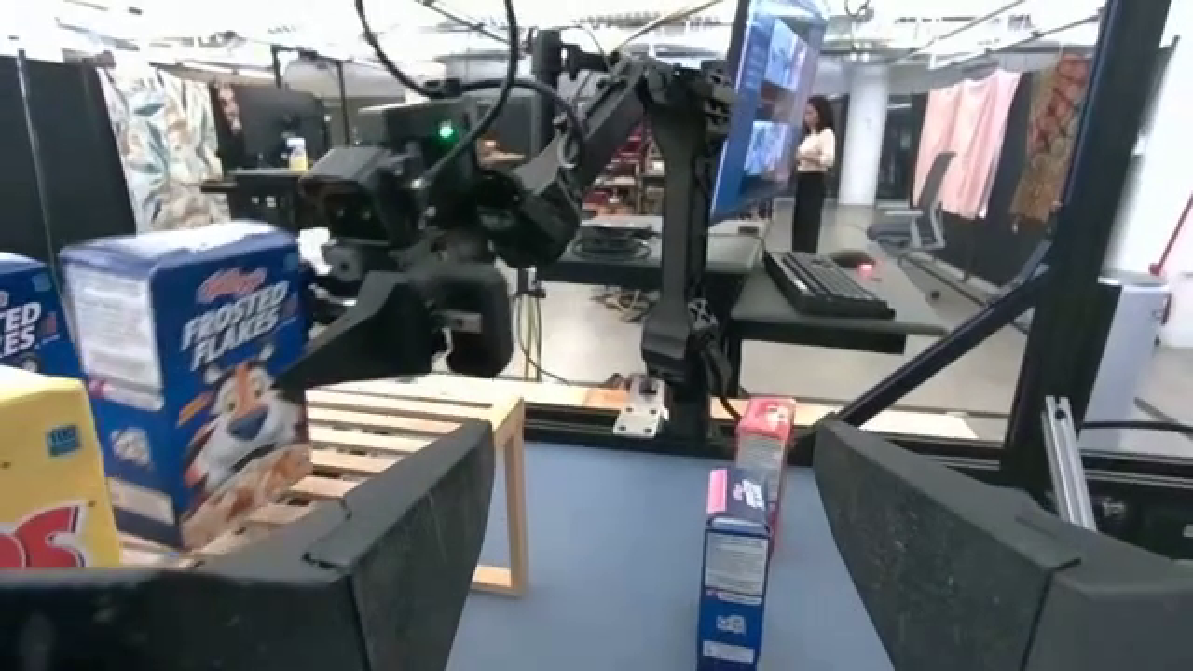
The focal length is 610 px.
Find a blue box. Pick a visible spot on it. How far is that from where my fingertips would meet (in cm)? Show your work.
Where the fingertips would meet: at (657, 446), depth ≈ 11.0 cm
Blue box: at (735, 530), depth ≈ 37.0 cm
Forward = object depth - fingertip depth = 37.0 - 11.0 = 26.0 cm
Right of the fingertips ≈ 7.2 cm
Down from the fingertips ≈ 9.7 cm
Straight-line distance = sqrt(forward^2 + right^2 + down^2) = sqrt(26.0^2 + 7.2^2 + 9.7^2) = 28.7 cm
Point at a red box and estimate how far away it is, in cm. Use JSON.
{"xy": [768, 418], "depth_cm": 51.3}
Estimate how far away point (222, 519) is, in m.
0.255
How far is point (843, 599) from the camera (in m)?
0.479
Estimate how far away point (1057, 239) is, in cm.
55.8
